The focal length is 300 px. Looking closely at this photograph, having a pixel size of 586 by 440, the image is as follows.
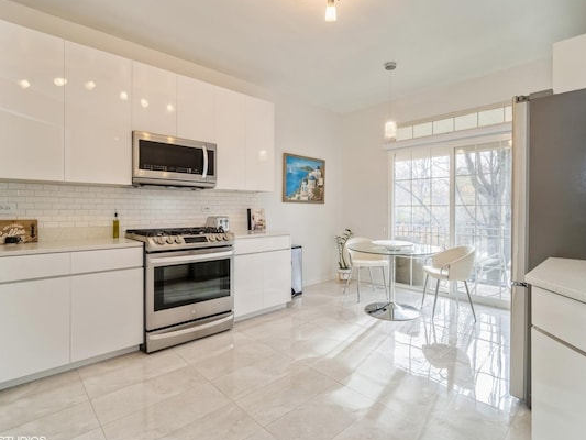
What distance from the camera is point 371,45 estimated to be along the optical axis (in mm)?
2999

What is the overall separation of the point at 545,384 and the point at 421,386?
3.16 ft

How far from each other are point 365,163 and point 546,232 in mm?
3332

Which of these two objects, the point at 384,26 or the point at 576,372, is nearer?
the point at 576,372

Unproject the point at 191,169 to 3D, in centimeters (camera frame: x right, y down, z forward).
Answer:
(-101, -51, 309)

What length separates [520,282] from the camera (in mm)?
1837

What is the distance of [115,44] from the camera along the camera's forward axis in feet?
9.85

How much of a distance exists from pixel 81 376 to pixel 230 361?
3.42ft

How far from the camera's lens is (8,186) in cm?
254

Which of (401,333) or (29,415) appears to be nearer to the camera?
(29,415)

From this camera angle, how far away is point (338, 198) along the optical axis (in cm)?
531

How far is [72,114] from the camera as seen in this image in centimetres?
249

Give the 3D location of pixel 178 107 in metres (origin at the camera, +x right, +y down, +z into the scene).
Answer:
(-1.13, -1.12, 3.04)

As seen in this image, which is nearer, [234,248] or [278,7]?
[278,7]

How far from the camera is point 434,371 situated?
225 centimetres

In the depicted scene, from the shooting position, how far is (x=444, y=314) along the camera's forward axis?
3.42m

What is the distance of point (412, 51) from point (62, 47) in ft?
10.3

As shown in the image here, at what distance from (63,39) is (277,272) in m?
2.91

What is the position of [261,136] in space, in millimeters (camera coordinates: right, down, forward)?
(-382, -1028, 3733)

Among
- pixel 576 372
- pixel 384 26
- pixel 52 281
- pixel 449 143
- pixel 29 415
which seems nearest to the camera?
pixel 576 372

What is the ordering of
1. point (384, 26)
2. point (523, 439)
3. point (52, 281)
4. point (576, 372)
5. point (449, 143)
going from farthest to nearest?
point (449, 143) > point (384, 26) > point (52, 281) > point (523, 439) > point (576, 372)

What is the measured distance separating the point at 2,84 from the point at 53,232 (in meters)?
1.17

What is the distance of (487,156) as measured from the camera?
3.63 meters
